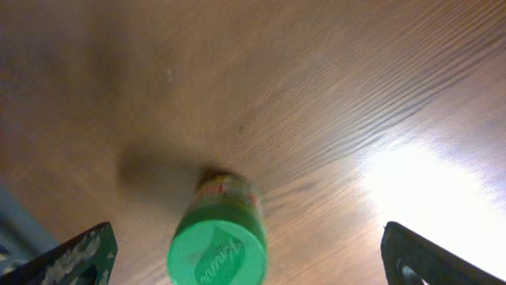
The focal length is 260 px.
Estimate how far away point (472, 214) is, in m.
0.251
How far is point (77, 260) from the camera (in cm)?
7.4
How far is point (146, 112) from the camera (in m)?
0.230
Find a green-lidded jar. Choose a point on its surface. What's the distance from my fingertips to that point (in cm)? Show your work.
Where the fingertips would meet: at (250, 235), depth: about 9.5 cm
Green-lidded jar: at (217, 256), depth: about 16.7 cm
Forward = object depth - fingertip depth = 16.7 - 9.5 = 7.2 cm
Right of the fingertips: about -2.2 cm
Down from the fingertips: about 4.0 cm
Straight-line distance = sqrt(forward^2 + right^2 + down^2) = sqrt(7.2^2 + (-2.2)^2 + 4.0^2) = 8.5 cm
